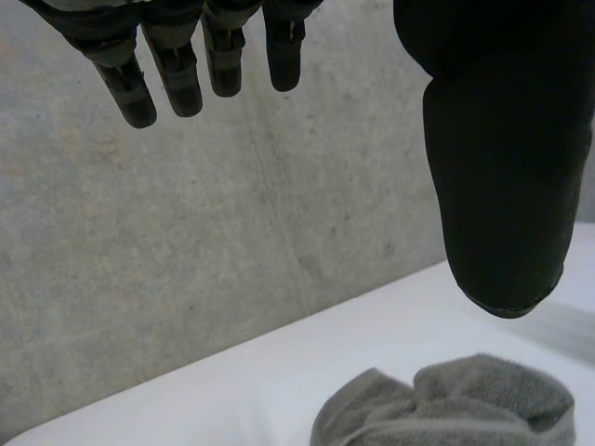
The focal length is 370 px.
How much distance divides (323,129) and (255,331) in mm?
418

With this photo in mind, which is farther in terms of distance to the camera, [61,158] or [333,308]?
[333,308]

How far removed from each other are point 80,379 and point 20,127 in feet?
1.400

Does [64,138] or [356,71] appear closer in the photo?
[64,138]

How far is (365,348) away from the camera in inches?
22.21

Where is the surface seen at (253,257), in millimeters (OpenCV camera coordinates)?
(-86, 61, 698)

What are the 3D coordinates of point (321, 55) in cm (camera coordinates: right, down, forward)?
(4.5, -33.4, 70.9)

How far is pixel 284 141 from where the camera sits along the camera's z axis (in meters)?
0.699

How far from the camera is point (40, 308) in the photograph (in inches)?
23.44

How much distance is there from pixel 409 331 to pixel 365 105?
44.8cm

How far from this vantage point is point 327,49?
71.2 centimetres

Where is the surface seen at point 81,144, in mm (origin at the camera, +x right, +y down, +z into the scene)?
(-357, -134, 595)

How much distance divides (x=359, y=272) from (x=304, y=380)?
0.298 meters

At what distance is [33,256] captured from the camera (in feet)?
1.926

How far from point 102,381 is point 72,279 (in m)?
0.188

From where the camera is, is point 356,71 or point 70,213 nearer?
point 70,213

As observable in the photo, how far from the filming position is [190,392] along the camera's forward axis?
57.5 centimetres

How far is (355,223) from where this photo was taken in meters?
0.758

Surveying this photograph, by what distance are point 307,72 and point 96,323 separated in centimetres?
59.7

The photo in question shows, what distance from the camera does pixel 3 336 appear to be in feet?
1.911

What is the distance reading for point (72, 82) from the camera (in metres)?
0.584
